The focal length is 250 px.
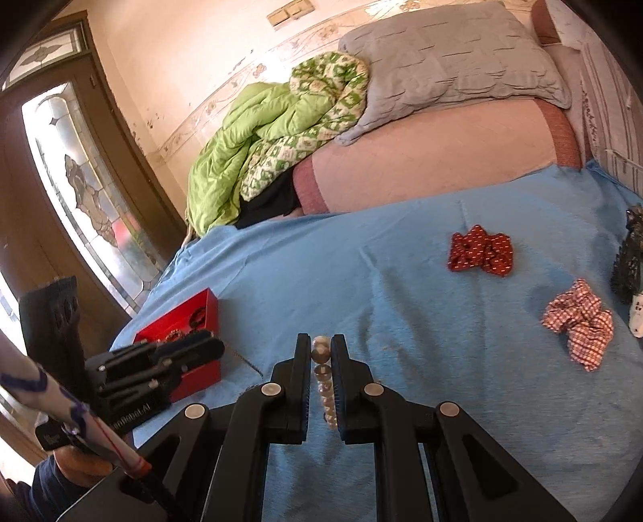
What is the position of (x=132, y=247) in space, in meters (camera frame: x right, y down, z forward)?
(-0.936, -0.149, 0.986)

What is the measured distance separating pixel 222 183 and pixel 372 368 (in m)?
0.735

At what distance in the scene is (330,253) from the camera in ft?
1.518

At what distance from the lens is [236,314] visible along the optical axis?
0.432 m

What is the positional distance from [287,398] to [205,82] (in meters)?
1.217

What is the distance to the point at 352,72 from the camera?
1.421 feet

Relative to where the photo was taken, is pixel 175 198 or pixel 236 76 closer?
pixel 236 76

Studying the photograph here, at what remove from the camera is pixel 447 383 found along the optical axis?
0.603 ft

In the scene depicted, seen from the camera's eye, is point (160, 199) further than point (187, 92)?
Yes

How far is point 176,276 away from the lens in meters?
0.711

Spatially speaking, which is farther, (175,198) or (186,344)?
(175,198)

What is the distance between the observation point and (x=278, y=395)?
7.6 centimetres

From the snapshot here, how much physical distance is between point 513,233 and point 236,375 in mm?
452

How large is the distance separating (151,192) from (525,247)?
1.510m

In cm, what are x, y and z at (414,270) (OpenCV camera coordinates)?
(13.5, -1.0, 32.3)

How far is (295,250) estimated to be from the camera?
21.18 inches

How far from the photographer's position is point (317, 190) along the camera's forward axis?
63.4cm
